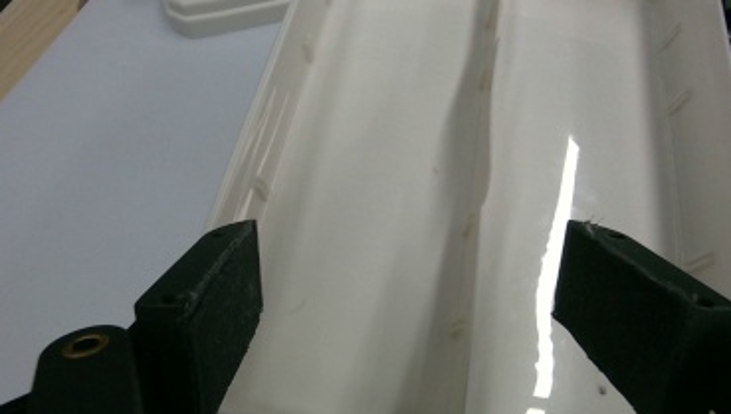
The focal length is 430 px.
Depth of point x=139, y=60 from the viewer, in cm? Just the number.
35

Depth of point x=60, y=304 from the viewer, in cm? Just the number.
27

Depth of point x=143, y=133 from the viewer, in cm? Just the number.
32

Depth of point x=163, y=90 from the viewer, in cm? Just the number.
34

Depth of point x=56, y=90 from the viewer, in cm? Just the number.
34

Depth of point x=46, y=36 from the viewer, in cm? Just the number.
38

